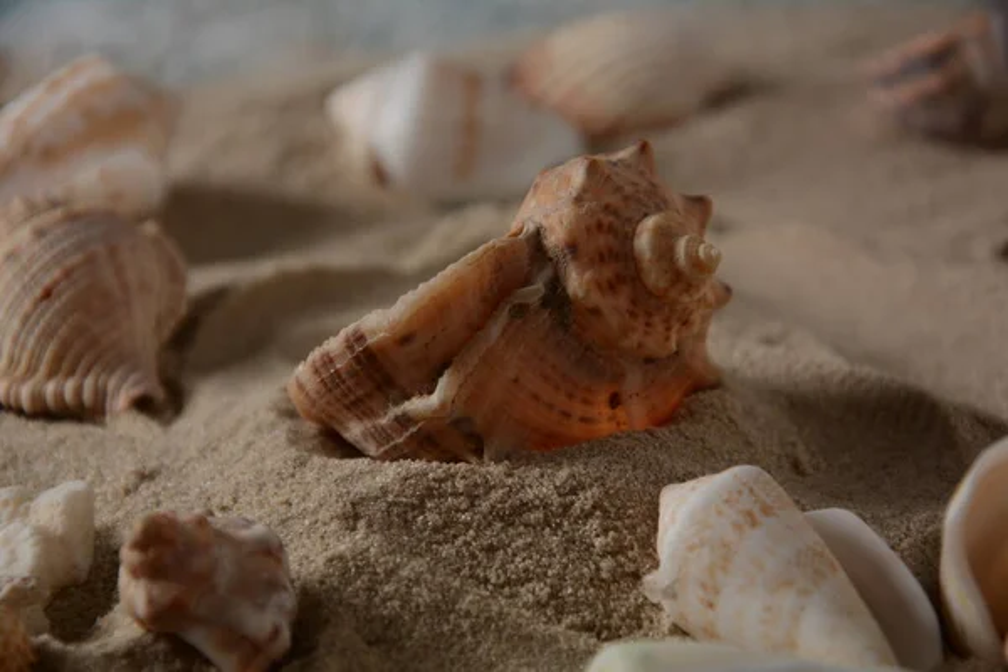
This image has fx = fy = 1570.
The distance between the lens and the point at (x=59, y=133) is 277 millimeters.
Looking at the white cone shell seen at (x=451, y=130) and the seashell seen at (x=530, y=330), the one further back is the white cone shell.
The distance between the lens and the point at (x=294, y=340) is 249 millimeters.
